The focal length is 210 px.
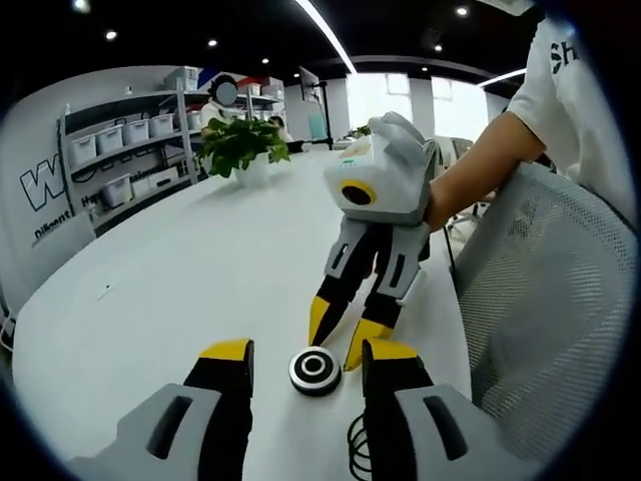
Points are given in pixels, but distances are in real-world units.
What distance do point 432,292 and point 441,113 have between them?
19.105ft

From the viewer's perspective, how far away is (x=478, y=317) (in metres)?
0.18

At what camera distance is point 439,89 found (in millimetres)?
3652

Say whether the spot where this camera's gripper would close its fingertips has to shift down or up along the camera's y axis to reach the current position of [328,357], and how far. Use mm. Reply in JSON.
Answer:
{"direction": "down", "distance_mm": 34}

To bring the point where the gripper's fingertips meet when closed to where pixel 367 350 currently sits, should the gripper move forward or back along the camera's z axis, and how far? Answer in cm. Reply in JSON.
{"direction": "back", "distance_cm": 2.1}

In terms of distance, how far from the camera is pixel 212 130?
2.224 feet

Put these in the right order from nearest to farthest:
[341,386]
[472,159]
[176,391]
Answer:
[176,391], [341,386], [472,159]

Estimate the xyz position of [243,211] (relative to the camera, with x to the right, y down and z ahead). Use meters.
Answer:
(-0.197, -0.087, 0.542)

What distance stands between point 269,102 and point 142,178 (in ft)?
10.40

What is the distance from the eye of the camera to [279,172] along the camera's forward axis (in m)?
1.00

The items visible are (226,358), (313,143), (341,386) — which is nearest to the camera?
(226,358)

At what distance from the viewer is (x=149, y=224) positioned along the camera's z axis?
0.58 meters

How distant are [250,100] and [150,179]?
2145mm

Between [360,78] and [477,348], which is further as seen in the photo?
[360,78]

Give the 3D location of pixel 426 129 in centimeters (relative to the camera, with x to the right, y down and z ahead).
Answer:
(274.3, -288.6, 427.1)

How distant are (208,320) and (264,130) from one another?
704 mm

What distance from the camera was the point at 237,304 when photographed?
24.7 cm

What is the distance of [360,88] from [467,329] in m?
5.87

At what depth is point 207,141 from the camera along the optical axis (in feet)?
2.13

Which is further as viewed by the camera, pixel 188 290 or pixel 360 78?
pixel 360 78

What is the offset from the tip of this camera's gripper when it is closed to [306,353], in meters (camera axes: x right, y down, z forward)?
(-0.012, 0.033, 0.047)

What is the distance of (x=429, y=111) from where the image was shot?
158.65 inches

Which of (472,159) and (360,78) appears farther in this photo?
(360,78)

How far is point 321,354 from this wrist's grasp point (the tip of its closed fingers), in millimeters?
55

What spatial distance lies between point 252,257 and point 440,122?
5.79 meters

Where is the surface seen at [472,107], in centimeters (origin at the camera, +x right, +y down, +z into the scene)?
(398.1, -350.9, 347.9)

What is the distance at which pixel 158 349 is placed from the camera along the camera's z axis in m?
0.18
